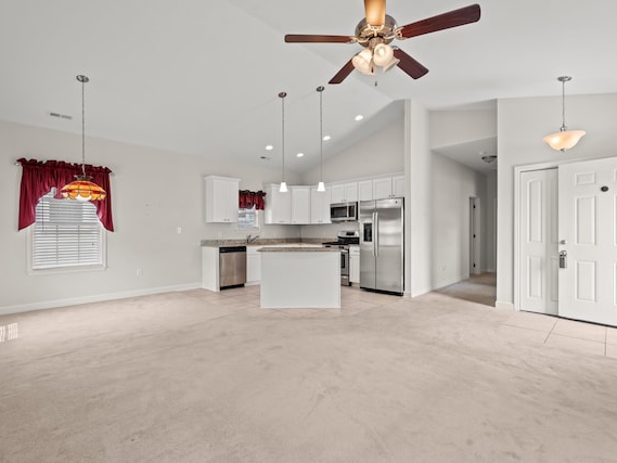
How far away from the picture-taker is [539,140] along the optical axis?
176 inches

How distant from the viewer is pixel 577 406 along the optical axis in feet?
7.17

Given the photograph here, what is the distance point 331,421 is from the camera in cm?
203

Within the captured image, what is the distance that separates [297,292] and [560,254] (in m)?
3.61

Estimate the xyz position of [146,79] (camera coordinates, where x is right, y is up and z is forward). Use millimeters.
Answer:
(-2085, 1959, 4149)

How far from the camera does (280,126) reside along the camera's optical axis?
5.98 meters

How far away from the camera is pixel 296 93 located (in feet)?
16.7

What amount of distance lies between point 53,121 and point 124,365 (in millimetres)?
4016

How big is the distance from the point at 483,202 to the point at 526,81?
5.05 m

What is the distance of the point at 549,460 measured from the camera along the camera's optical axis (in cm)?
168

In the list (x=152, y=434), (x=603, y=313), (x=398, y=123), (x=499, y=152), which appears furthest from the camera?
(x=398, y=123)

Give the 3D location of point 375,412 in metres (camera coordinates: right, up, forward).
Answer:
(0.44, -1.20, 2.12)

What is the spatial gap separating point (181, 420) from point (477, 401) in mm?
1999

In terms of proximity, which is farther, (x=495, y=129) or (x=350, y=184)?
(x=350, y=184)

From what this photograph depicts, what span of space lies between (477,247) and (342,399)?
7596 mm

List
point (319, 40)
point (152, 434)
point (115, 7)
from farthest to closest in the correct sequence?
1. point (115, 7)
2. point (319, 40)
3. point (152, 434)

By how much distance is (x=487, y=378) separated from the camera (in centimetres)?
258

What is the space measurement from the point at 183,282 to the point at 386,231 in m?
4.08

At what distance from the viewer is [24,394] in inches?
93.7

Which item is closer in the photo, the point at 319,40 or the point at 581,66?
the point at 319,40

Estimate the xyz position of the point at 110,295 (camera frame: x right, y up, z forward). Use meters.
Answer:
(-3.38, -1.09, 5.47)

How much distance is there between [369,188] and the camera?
6.85m

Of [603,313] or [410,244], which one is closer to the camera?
[603,313]
